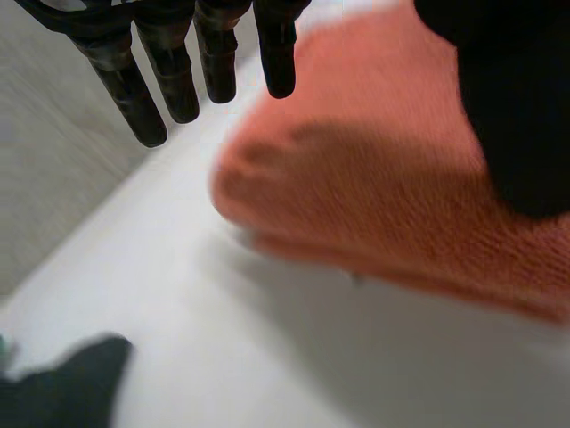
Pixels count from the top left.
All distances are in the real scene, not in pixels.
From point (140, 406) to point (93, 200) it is 48 cm.
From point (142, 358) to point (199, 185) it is 19 cm.
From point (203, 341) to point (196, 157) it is 29 cm.
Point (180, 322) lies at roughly 22 cm from the camera.
